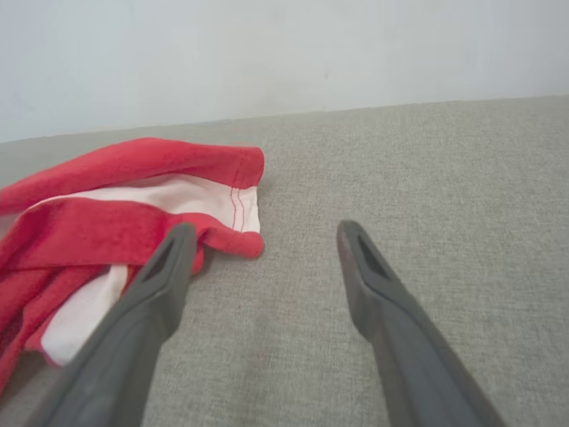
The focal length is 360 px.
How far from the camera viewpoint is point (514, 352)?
136 mm

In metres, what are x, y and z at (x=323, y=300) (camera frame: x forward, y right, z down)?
(0.169, 0.019, 0.042)

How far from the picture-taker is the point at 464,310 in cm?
15.3

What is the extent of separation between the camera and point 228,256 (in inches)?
8.02

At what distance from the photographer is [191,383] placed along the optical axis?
15.0 centimetres

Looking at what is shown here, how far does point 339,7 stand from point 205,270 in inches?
16.07

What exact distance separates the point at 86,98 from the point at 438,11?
571 mm

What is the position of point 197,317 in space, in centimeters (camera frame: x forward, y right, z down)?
(17.5, -4.3, 5.2)

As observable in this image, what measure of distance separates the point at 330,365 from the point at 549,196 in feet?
0.523

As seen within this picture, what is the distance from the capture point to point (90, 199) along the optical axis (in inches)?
6.82

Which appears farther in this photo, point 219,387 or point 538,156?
point 538,156

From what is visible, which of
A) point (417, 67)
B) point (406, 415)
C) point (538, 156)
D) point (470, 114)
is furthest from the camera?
point (417, 67)

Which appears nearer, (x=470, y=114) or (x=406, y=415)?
(x=406, y=415)

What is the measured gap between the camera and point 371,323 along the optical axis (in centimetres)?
8.1

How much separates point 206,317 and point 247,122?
0.845 feet

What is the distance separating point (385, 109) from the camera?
1.171 ft

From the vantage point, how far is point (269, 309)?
0.171 metres

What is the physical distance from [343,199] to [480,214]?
78mm

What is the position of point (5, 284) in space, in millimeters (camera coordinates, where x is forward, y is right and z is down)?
(160, -131, 33)

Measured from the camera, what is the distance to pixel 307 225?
21.3 centimetres

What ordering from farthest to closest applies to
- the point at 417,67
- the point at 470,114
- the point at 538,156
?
1. the point at 417,67
2. the point at 470,114
3. the point at 538,156

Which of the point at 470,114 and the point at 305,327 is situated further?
the point at 470,114

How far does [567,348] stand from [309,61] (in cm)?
46.0
